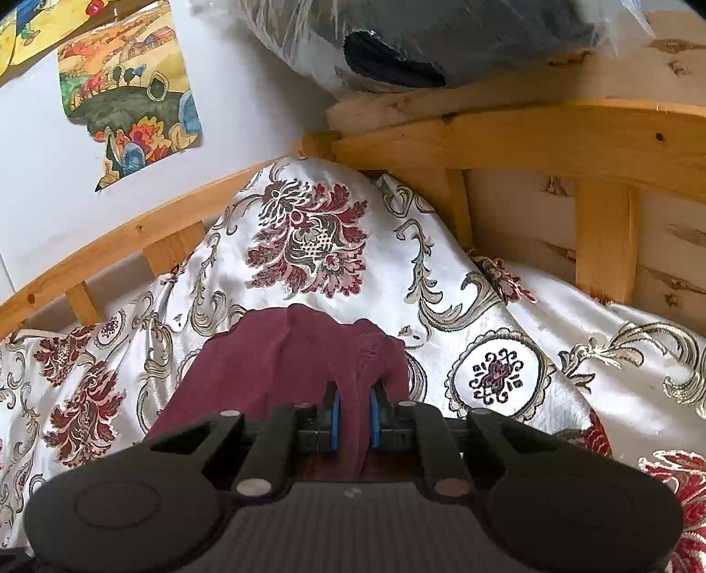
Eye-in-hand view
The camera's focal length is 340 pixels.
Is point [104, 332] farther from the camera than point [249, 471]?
yes
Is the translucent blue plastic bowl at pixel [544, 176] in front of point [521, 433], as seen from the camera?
I can't see the translucent blue plastic bowl here.
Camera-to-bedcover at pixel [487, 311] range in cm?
22.5 cm
